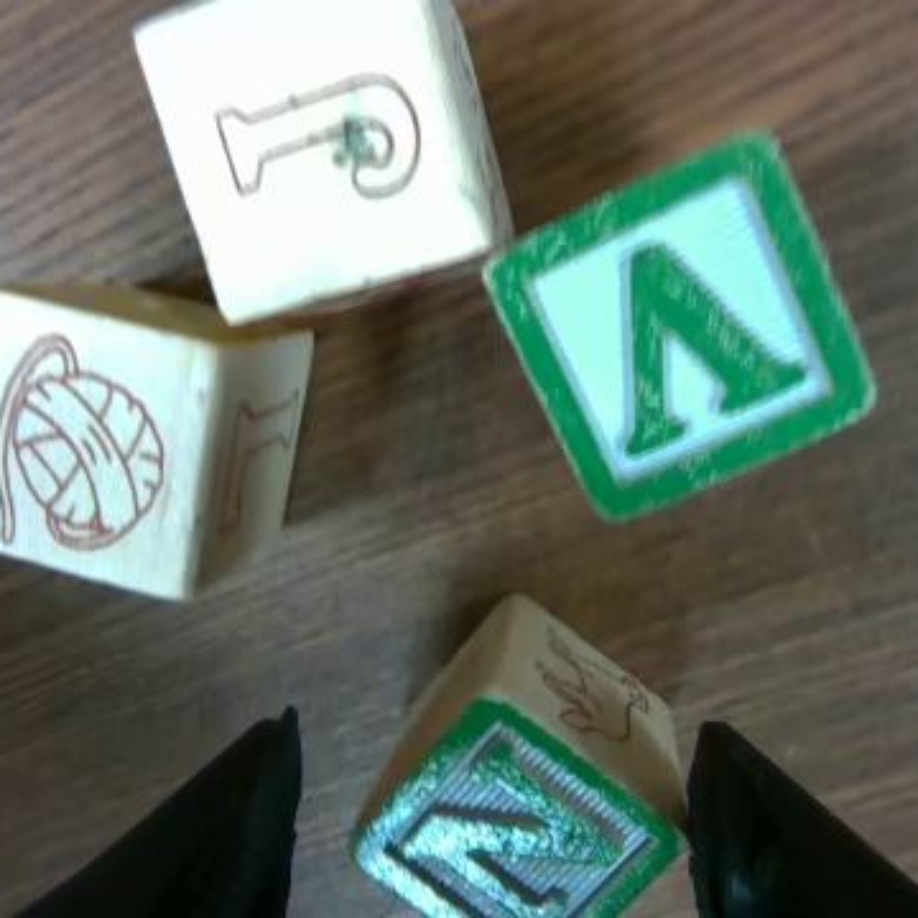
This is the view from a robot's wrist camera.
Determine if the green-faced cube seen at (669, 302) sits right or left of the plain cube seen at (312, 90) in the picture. Right.
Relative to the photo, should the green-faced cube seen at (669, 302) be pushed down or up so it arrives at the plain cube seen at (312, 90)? Up.
